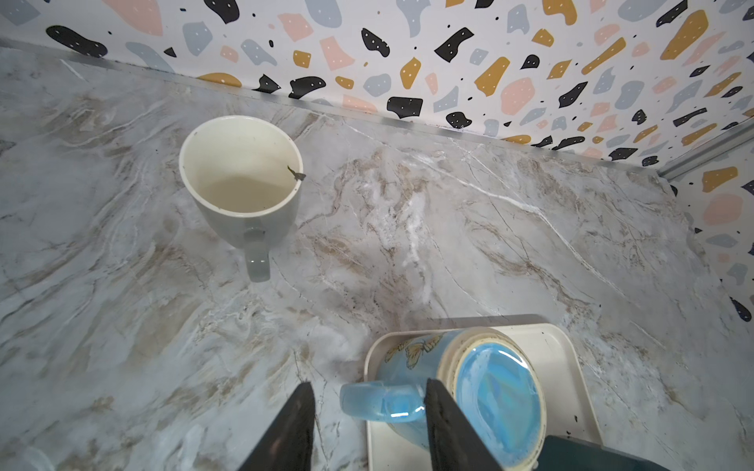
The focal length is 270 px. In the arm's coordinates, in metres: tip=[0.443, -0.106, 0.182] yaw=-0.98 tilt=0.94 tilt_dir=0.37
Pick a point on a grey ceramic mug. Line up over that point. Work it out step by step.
Grey ceramic mug: pixel (239, 161)
Spot straight below the gripper: (315, 389)
Error right in the image ~ -0.086 m
Error up in the image ~ 0.166 m
Image right, in the arm's axes = (cos(yaw), sin(yaw)) = (cos(-0.98), sin(-0.98)) = (0.557, -0.830)
Image up, in the arm's axes = (-sin(yaw), cos(yaw)) = (0.830, 0.557)
Move = error right * image right + error up * image up = -0.086 * (0.557, -0.830) + 0.166 * (0.830, 0.557) = (0.090, 0.164) m
New position = tip + move = (0.443, -0.106) + (0.090, 0.164) = (0.533, 0.058) m
Distance to move = sqrt(0.090**2 + 0.164**2) = 0.187 m
Lined up already (within 0.02 m)? 0.187 >= 0.02, so no
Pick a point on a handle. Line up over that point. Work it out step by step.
Handle: pixel (375, 401)
Spot straight below the gripper: (315, 389)
Error right in the image ~ 0.027 m
Error up in the image ~ -0.005 m
Image right, in the arm's axes = (cos(yaw), sin(yaw)) = (cos(-0.98), sin(-0.98)) = (0.557, -0.830)
Image up, in the arm's axes = (-sin(yaw), cos(yaw)) = (0.830, 0.557)
Move = error right * image right + error up * image up = 0.027 * (0.557, -0.830) + (-0.005) * (0.830, 0.557) = (0.011, -0.025) m
New position = tip + move = (0.443, -0.106) + (0.011, -0.025) = (0.454, -0.131) m
Distance to move = sqrt(0.011**2 + (-0.025)**2) = 0.027 m
Lined up already (within 0.02 m)? 0.027 >= 0.02, so no
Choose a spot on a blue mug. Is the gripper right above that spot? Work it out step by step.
Blue mug: pixel (477, 362)
Spot straight below the gripper: (315, 389)
Error right in the image ~ 0.088 m
Error up in the image ~ 0.016 m
Image right, in the arm's axes = (cos(yaw), sin(yaw)) = (cos(-0.98), sin(-0.98)) = (0.557, -0.830)
Image up, in the arm's axes = (-sin(yaw), cos(yaw)) = (0.830, 0.557)
Move = error right * image right + error up * image up = 0.088 * (0.557, -0.830) + 0.016 * (0.830, 0.557) = (0.062, -0.064) m
New position = tip + move = (0.443, -0.106) + (0.062, -0.064) = (0.505, -0.170) m
Distance to move = sqrt(0.062**2 + (-0.064)**2) = 0.089 m
Lined up (within 0.02 m)? 0.089 >= 0.02, so no
